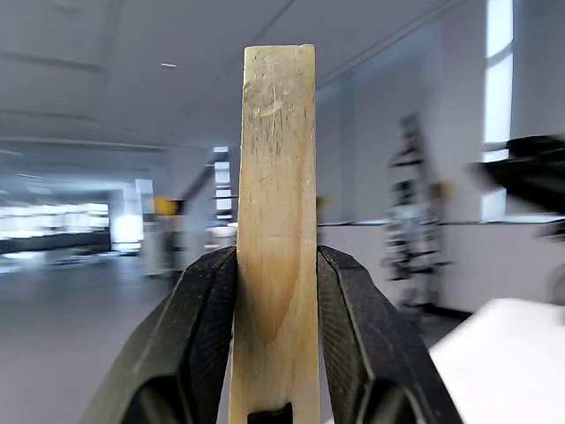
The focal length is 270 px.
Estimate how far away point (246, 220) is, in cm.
9.5
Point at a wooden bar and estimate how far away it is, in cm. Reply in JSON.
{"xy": [275, 337], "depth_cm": 8.7}
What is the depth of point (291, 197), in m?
0.098
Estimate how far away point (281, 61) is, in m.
0.109
